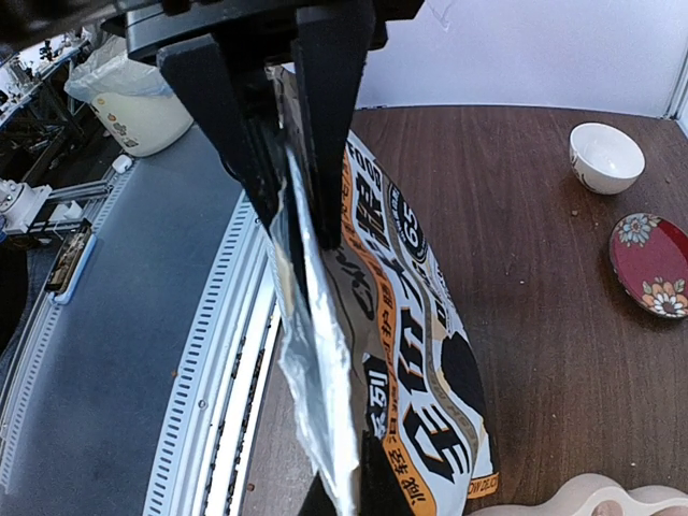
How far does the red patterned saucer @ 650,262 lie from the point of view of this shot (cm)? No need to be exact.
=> I'd estimate 36 cm.
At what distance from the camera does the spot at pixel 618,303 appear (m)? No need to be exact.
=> It's 0.35 m away.
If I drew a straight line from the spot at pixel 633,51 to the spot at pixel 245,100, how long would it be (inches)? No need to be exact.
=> I'd say 29 in.
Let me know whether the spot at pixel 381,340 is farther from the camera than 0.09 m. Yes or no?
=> Yes.
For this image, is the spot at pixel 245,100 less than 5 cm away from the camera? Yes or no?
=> No.
